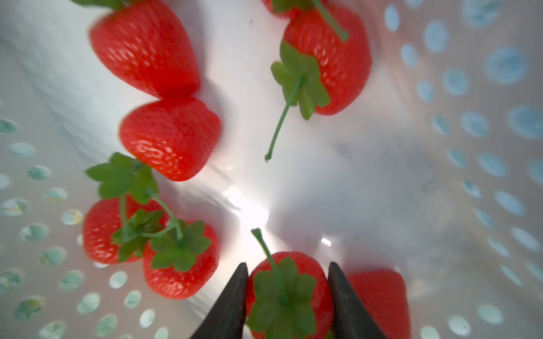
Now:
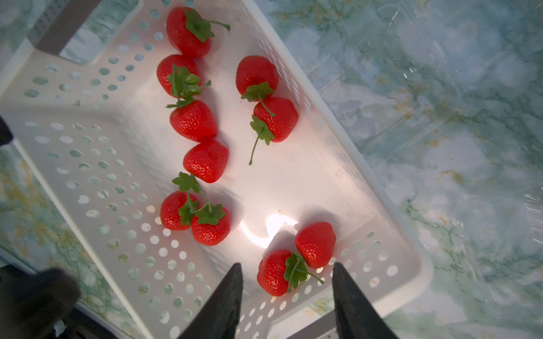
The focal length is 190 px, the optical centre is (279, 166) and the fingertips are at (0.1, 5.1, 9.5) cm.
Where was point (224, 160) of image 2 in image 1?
[211, 139]
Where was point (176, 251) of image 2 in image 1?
[122, 293]
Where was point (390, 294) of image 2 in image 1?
out of view
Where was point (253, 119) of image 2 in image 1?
[282, 53]
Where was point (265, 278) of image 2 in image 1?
out of view
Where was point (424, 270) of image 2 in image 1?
out of view
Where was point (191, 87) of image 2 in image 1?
out of view
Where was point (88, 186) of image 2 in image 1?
out of view
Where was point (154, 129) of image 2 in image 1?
[81, 67]
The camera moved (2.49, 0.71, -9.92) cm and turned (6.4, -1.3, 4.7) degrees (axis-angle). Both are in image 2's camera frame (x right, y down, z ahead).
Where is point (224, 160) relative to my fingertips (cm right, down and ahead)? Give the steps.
In image 1: (211, 139)
Lens distortion: small
Corrected for the turn = (211, 139) rotated by (-6.4, 1.3, -4.7) degrees = (215, 166)
Parallax in x = 215 - 224 = -9 px, too small to triangulate
Depth by eye ≈ 20.8 cm
Right of the camera = (x - centre x) · depth / focal length = (224 - 279) · 20.8 / 190 = -6.0 cm
Down from the camera = (y - centre y) · depth / focal length = (160 - 166) · 20.8 / 190 = -0.7 cm
From the fingertips = (right, down, depth) - fingertips = (-6.0, -0.7, 20.8) - (0.1, 5.1, 9.5) = (-6.1, -5.8, 11.3) cm
Would the fingertips close on that exact spot? no
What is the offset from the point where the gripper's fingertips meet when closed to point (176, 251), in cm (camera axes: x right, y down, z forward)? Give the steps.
In image 1: (122, 293)
Lens distortion: small
Corrected for the turn = (122, 293) rotated by (-6.4, 1.3, -4.7) degrees = (128, 337)
Parallax in y = 337 - 251 = 86 px
Pixels from centre = 337 - 166 = 171 px
Depth = (focal length · move down - pixels from centre · move ahead) / parallax = (190 · 0.71 - 171 · (-9.92)) / 86 = (134.9 - (-1696.32)) / 86 = 1831.22 / 86 = 21.3 cm
Right of the camera ≈ -11.6 cm
Down from the camera ≈ 9.0 cm
From the fingertips = (right, down, depth) - fingertips = (-11.6, 9.0, 21.3) - (0.1, 5.1, 9.5) = (-11.7, 3.9, 11.8) cm
Would the fingertips close on that exact spot? no
